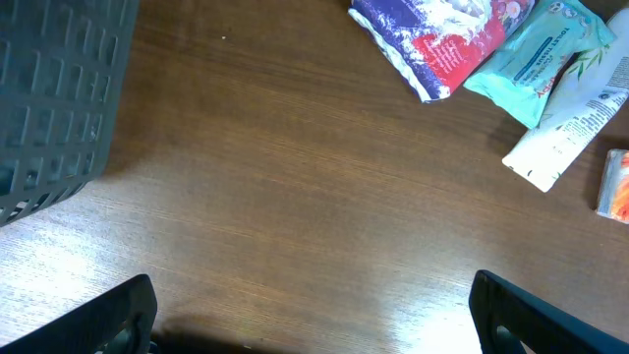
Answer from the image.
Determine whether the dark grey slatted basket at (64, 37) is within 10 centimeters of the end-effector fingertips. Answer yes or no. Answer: no
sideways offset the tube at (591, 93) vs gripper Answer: 27.7 centimeters to the right
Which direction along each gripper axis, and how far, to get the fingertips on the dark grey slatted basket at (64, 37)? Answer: 18.0 centimeters to the left / 6.3 centimeters up / 17.7 centimeters forward
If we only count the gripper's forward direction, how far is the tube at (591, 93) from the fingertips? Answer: roughly 25.2 centimeters
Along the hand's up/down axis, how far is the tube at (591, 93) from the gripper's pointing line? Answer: 0.8 centimeters up
